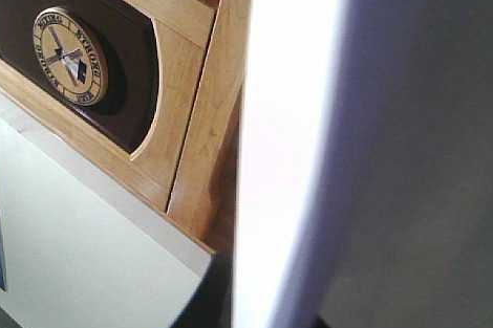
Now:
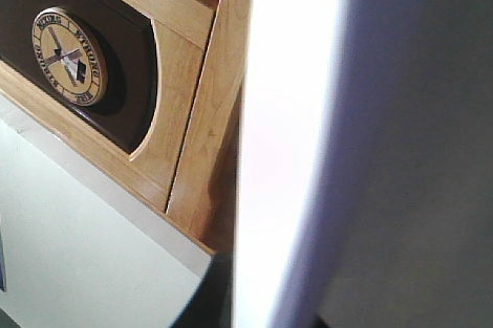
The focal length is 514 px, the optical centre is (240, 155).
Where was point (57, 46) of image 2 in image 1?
[57, 46]
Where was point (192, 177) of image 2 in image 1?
[193, 177]
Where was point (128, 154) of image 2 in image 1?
[129, 154]
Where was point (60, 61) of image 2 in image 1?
[60, 60]
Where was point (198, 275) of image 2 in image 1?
[199, 274]
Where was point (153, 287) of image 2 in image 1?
[154, 287]
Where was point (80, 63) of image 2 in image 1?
[80, 63]
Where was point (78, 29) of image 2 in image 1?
[78, 29]
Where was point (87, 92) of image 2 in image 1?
[88, 92]
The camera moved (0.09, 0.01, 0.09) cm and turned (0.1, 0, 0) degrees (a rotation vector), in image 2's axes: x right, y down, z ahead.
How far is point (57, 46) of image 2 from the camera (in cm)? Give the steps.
Same point in image 1: (57, 46)
Lens distortion: small
Corrected for the turn = (57, 46) rotated by (-0.1, 0, 0) degrees = (57, 47)
Disparity in y = 47 - 46 = 1 px, too small to triangulate
Depth ≈ 85.1 cm
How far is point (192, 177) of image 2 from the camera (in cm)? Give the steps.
Same point in image 1: (193, 177)
Lens distortion: small
Corrected for the turn = (193, 177) rotated by (-0.1, 0, 0) degrees = (193, 178)
Disparity in x = 193 - 192 = 1 px, too small to triangulate
Depth ≈ 81.8 cm
